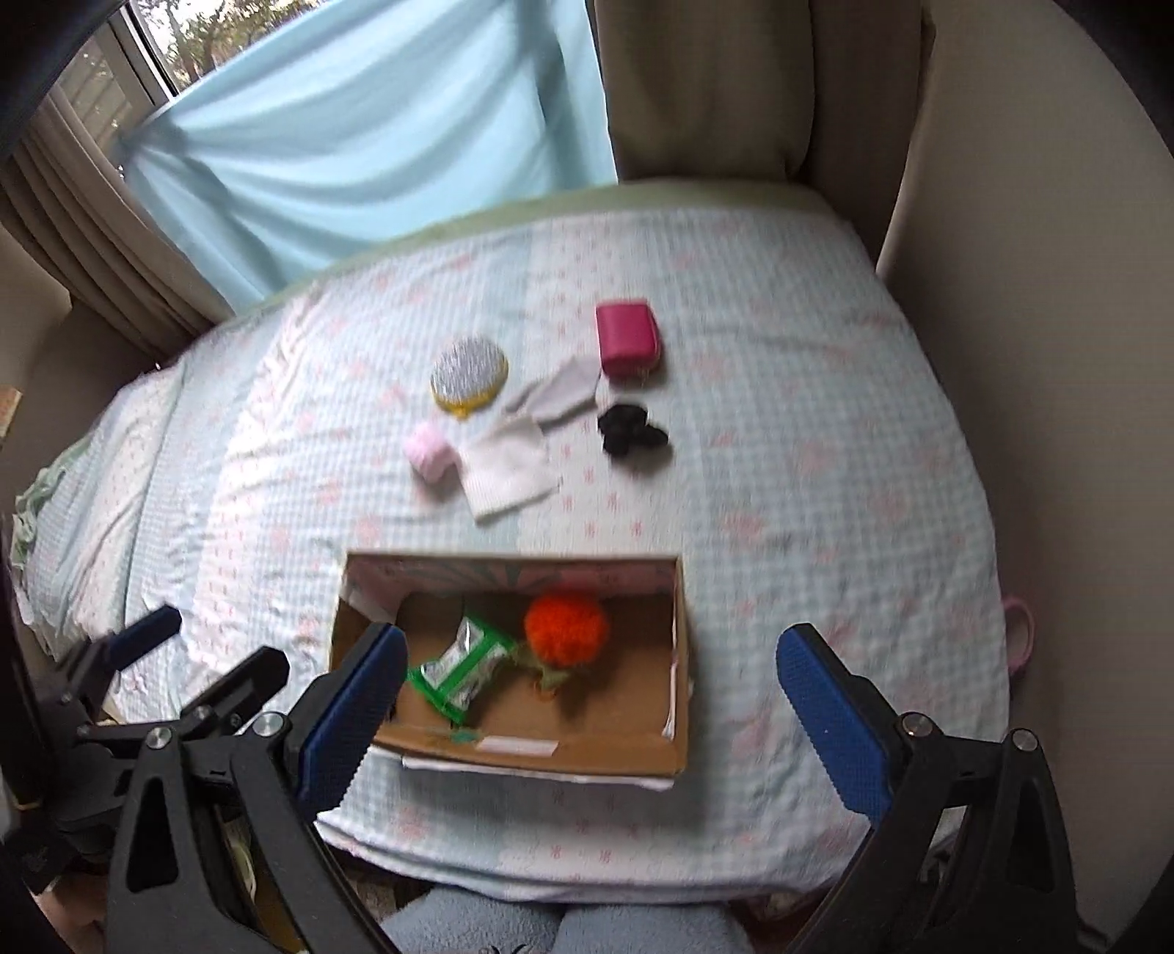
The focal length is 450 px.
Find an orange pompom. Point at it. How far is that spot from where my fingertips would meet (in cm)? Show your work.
Where the fingertips would meet: at (592, 624), depth ≈ 12.9 cm
Orange pompom: at (569, 627), depth ≈ 36.0 cm
Forward = object depth - fingertip depth = 36.0 - 12.9 = 23.1 cm
Right of the fingertips ≈ -1.7 cm
Down from the fingertips ≈ 6.9 cm
Straight-line distance = √(forward² + right² + down²) = √(23.1² + (-1.7)² + 6.9²) = 24.2 cm
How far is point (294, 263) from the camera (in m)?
0.939
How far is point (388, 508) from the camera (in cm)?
51.0
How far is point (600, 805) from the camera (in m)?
0.341
